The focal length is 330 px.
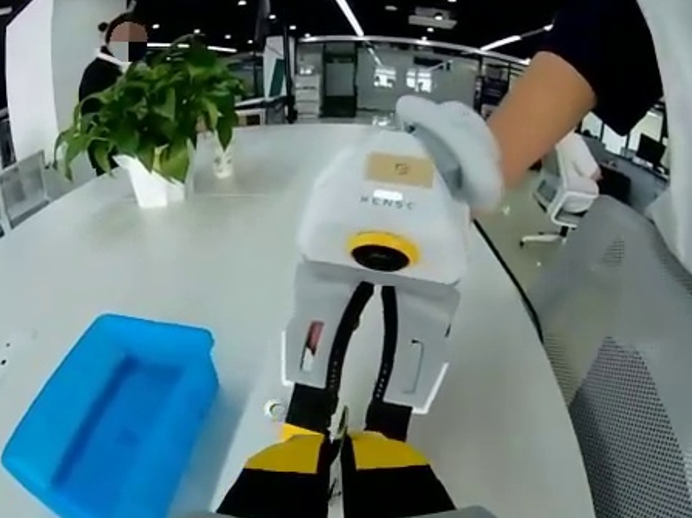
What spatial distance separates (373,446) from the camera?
9.3 centimetres

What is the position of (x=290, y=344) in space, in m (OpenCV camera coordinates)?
(-0.029, 0.044, 0.163)

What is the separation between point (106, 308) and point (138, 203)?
1.229 ft

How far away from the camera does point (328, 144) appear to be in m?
1.113

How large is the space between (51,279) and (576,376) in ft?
2.298

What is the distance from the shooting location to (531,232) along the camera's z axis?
2.368m

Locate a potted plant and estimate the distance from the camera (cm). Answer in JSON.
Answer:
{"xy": [154, 118], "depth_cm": 45.5}

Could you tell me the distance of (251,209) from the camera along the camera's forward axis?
55.9 cm

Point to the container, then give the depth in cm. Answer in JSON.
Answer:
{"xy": [113, 427], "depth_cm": 18.2}

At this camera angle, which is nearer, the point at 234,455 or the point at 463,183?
the point at 463,183

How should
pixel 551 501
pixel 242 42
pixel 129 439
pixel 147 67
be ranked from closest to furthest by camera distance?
pixel 551 501 < pixel 129 439 < pixel 147 67 < pixel 242 42

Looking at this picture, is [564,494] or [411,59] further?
[411,59]

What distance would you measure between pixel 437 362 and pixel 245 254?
32.7 centimetres

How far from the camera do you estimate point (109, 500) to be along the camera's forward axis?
0.130m

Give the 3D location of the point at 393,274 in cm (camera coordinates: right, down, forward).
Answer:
(2.3, 0.7, 15.6)

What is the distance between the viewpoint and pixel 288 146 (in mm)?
1086

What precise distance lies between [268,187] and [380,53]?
222.51 inches

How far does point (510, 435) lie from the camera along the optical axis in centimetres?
19.8

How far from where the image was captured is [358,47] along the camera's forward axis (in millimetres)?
4947
